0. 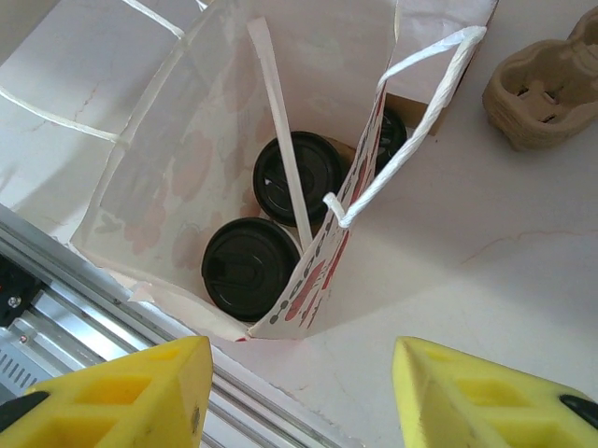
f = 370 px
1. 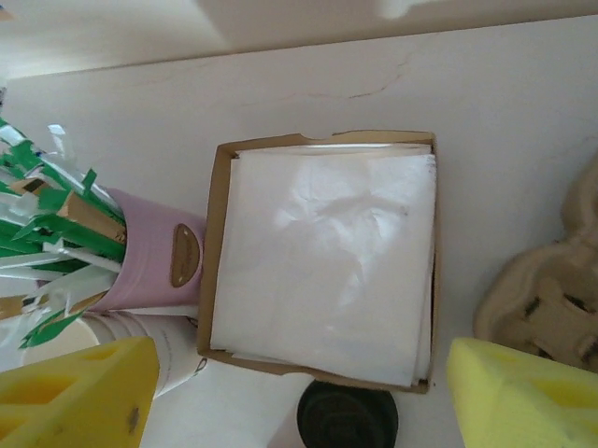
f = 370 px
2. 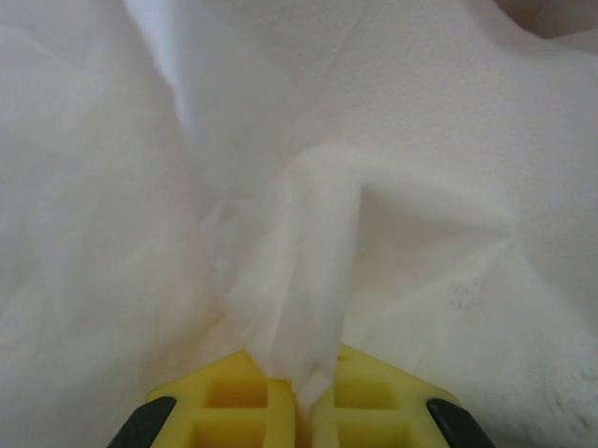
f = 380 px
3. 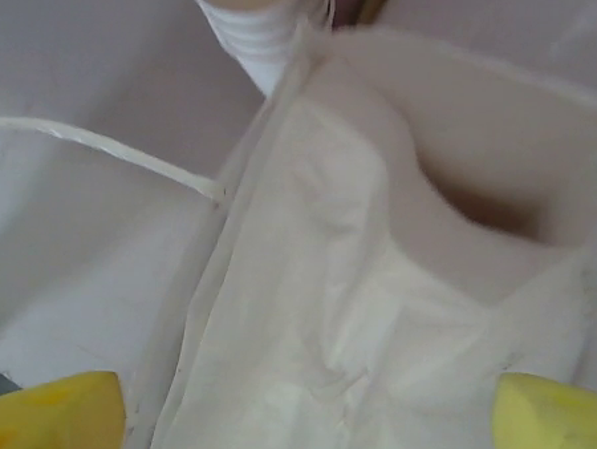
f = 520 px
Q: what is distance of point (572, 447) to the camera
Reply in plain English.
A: Point (572, 447) sits about 6.8cm away.
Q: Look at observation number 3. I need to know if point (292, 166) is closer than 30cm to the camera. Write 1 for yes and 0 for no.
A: 1
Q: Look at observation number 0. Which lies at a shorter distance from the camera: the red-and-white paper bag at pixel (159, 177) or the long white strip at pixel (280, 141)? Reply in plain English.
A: Should be the red-and-white paper bag.
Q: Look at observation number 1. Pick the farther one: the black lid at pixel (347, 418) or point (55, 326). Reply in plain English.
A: That's the black lid at pixel (347, 418).
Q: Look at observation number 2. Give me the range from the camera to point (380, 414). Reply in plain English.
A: 6.0cm, roughly.
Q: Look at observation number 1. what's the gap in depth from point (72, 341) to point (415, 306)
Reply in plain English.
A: Point (415, 306) sits 4.3cm further back.
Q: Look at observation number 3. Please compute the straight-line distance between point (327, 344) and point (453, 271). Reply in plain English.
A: Best guess: 5.9cm.
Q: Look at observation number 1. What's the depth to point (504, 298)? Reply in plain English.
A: Around 25.1cm.
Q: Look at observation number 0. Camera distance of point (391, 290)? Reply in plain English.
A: Estimated at 41.5cm.
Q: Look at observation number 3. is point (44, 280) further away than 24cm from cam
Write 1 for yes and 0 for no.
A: 1
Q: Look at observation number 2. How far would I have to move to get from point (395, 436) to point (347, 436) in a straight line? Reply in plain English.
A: That's roughly 0.8cm.
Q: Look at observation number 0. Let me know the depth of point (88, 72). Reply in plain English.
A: Estimated at 58.5cm.
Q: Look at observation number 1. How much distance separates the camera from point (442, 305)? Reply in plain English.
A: Looks like 32.9cm.
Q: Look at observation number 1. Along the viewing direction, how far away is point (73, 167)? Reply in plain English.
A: Estimated at 23.9cm.
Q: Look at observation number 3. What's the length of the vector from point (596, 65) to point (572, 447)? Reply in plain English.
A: That's roughly 40.8cm.
